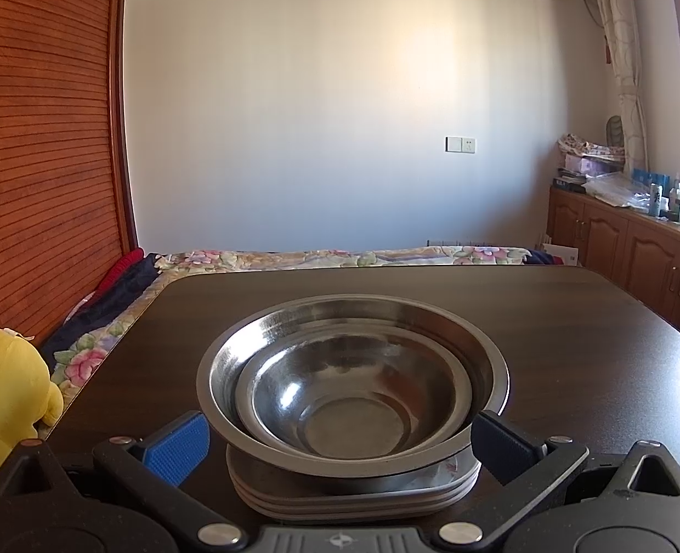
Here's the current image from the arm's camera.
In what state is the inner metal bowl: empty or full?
Empty
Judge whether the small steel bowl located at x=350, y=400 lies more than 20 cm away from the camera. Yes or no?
yes
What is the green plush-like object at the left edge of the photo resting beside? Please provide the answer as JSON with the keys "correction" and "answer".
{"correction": "The object at the left edge is yellow, not green.", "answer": "It is beside the dark table."}
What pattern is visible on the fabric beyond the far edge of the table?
The fabric bears a floral pattern.
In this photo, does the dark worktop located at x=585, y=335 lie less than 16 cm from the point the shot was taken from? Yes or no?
no
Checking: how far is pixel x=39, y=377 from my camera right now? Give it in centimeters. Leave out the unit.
54.2
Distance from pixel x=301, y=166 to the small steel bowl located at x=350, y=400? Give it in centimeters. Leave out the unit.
198.3
